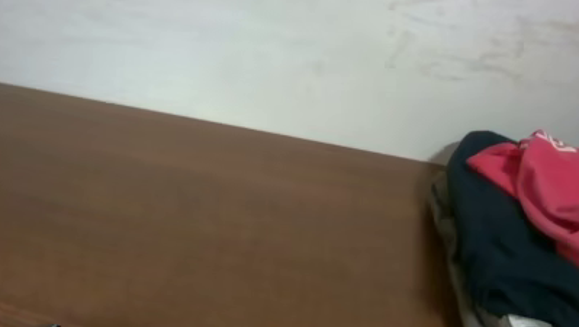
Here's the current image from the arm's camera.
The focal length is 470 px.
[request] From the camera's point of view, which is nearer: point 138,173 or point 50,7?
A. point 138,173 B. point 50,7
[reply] A.
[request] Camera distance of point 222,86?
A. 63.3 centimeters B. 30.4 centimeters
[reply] A.
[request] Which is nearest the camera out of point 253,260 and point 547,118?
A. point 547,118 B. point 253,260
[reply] B.
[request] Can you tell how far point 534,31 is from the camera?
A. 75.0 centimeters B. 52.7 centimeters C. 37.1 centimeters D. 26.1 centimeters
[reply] B.
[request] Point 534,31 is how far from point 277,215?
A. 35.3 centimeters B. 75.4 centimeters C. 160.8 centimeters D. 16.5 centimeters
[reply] A.
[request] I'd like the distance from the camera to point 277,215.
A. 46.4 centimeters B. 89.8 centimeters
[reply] A.
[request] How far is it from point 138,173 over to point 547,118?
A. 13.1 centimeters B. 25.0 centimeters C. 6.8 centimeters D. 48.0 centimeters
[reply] D.
